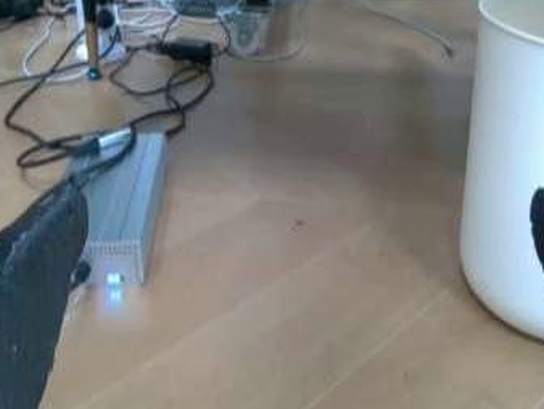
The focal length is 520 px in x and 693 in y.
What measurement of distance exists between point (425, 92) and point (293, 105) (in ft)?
0.91

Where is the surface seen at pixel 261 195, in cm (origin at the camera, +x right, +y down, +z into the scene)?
(-1.7, -1.0, 78.3)

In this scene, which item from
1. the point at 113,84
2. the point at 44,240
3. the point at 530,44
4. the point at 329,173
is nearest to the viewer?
the point at 44,240

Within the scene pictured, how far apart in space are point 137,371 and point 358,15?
1163mm

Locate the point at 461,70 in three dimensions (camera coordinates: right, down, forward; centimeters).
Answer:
(42.2, -22.6, 117.3)

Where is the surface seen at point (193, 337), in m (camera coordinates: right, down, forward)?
(-0.086, 0.109, 0.568)

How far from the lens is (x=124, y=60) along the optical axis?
1205mm

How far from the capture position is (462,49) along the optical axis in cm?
128.7

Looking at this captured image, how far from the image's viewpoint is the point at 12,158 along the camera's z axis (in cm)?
86.8

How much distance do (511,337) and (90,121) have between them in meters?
0.77

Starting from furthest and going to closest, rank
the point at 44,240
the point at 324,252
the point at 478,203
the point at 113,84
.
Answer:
1. the point at 113,84
2. the point at 324,252
3. the point at 478,203
4. the point at 44,240

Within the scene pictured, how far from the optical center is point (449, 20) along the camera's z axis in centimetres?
147.7

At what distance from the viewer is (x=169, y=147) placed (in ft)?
2.93

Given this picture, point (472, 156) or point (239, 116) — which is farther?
point (239, 116)

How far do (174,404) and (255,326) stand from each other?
0.12 meters

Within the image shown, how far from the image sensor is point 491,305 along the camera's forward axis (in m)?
0.57

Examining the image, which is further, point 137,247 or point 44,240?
point 137,247

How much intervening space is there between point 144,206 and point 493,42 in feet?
1.41

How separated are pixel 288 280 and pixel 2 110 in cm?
69.7

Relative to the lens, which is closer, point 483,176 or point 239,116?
point 483,176

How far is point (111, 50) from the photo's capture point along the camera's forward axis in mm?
1219

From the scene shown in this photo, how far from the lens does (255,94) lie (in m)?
1.08

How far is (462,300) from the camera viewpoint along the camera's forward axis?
2.017 feet
